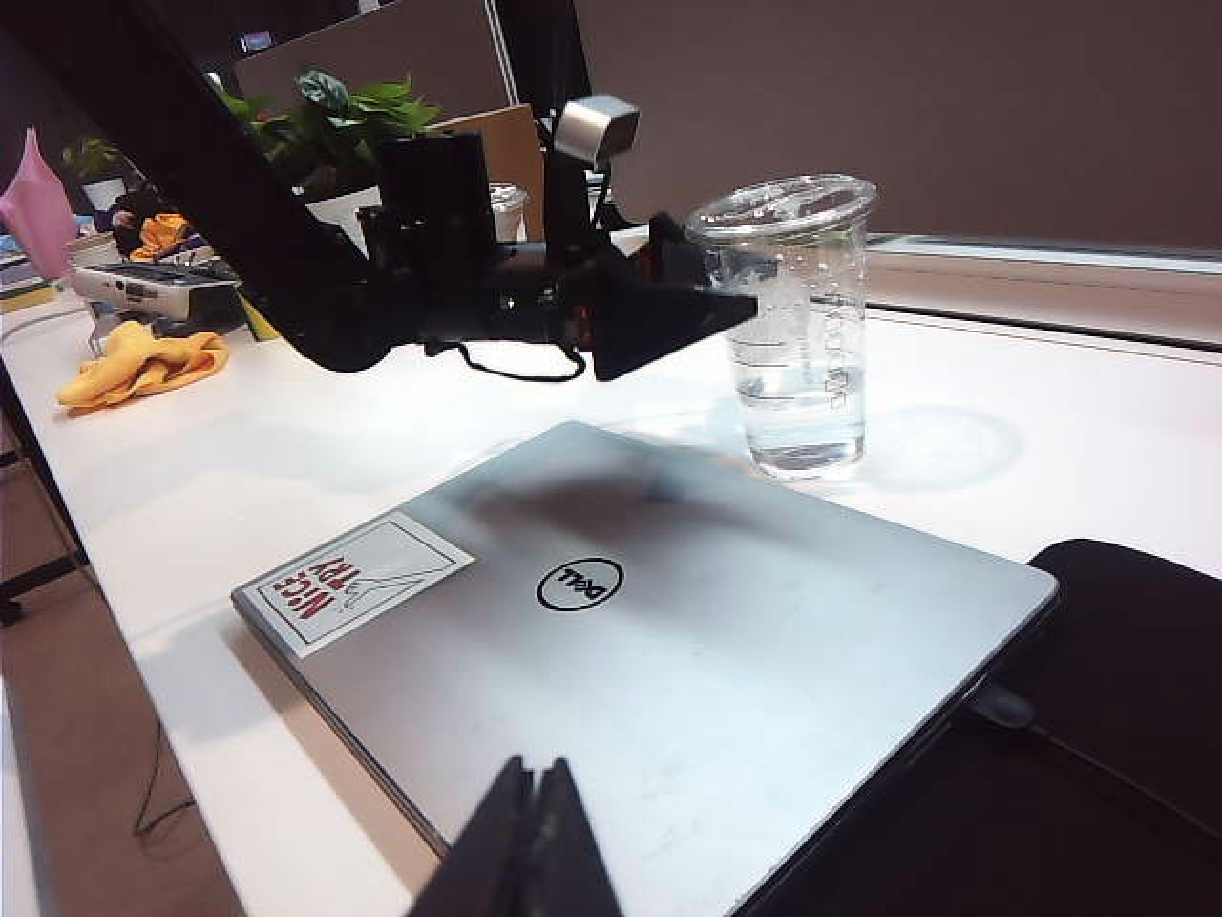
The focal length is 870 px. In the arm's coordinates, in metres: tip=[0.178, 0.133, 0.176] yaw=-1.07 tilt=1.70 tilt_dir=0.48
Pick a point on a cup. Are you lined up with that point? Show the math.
Cup: pixel (783, 243)
Going straight down, the gripper lands: below the image
Offset right in the image ≈ 0.074 m
Offset up in the image ≈ 0.337 m
Image right, in the arm's axes = (cos(yaw), sin(yaw)) = (cos(-1.07), sin(-1.07)) = (0.480, -0.877)
Image up, in the arm's axes = (-sin(yaw), cos(yaw)) = (0.877, 0.480)
Move = offset right × image right + offset up × image up = 0.074 × (0.480, -0.877) + 0.337 × (0.877, 0.480) = (0.331, 0.097) m
New position = tip + move = (0.178, 0.133) + (0.331, 0.097) = (0.509, 0.230) m
Distance to move = √(0.331² + 0.097²) = 0.345 m
Lined up (within 0.02 m)? 0.345 ≥ 0.02, so no
